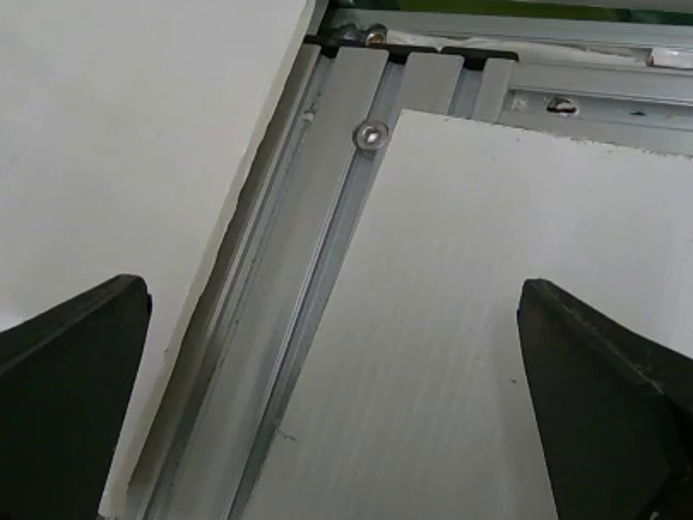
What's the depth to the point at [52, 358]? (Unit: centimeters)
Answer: 10.6
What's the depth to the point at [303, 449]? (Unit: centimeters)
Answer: 19.2
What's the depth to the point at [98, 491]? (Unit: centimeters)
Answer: 12.8
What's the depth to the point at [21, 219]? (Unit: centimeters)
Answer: 25.5
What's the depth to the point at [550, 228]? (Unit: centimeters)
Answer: 18.6
